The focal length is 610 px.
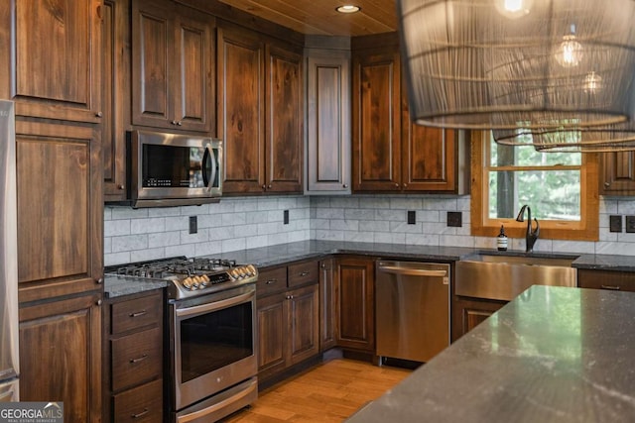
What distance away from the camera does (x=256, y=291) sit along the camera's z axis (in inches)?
150

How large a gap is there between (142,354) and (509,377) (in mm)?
1974

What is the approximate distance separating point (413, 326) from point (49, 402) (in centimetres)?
265

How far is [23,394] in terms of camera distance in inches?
90.6

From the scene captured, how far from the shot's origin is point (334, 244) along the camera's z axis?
16.5ft

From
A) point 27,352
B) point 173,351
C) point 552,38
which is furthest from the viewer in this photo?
point 173,351

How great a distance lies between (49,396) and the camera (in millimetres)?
2408

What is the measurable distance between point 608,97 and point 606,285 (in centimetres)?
312

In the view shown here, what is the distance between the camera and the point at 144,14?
3.31 meters

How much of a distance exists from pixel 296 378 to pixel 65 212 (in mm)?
2351

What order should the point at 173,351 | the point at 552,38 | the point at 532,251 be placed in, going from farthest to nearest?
the point at 532,251 > the point at 173,351 > the point at 552,38

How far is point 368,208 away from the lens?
5.16 metres

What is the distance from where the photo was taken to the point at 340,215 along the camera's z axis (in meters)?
5.29

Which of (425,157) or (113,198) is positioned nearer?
(113,198)

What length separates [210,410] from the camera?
3.33 meters

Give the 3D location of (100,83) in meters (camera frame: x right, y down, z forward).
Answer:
(-0.93, -0.55, 2.62)

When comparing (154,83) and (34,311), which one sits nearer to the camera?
(34,311)

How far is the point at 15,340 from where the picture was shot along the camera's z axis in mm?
2199

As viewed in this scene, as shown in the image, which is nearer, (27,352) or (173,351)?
(27,352)

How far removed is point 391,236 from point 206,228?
63.6 inches

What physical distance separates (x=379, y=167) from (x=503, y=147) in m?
0.94

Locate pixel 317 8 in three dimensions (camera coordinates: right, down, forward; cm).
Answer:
(0, -134, 403)

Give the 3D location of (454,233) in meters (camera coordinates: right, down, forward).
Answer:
(1.09, 0.17, 4.82)
